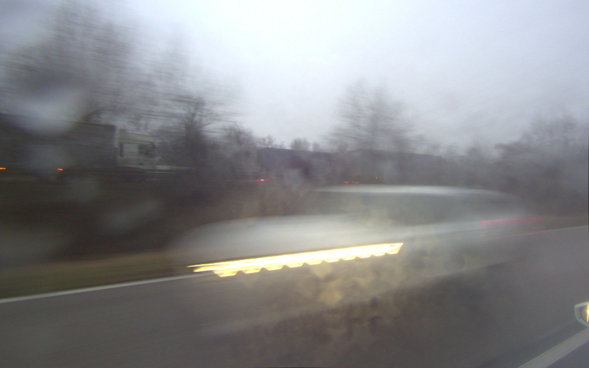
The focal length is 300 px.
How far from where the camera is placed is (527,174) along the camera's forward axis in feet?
67.3

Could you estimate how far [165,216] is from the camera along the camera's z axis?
887 centimetres

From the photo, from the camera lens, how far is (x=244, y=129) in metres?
13.6

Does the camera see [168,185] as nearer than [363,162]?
Yes

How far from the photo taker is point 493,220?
4.44 metres

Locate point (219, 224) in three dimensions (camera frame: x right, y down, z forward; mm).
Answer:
(-2439, 1144, 9551)

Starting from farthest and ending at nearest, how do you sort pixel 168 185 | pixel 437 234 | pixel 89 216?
1. pixel 168 185
2. pixel 89 216
3. pixel 437 234

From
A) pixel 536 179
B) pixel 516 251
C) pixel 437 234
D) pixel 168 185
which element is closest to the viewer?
pixel 437 234

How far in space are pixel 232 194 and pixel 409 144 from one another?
13999 millimetres

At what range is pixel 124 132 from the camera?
32.2ft

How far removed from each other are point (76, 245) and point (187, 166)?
4588mm

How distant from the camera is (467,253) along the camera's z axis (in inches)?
159

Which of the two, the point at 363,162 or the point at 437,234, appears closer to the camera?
the point at 437,234

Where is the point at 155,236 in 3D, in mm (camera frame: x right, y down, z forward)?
(-4051, 1384, 8654)

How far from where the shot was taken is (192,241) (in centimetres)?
903

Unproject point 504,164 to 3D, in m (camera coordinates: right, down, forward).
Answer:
(15.54, -1.54, 22.61)

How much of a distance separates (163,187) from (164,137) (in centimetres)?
171

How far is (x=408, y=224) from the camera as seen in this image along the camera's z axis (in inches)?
159

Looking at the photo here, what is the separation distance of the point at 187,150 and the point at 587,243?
12.2 meters

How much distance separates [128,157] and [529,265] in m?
9.34

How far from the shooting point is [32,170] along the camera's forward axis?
749cm

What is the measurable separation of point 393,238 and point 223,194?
7.01 m
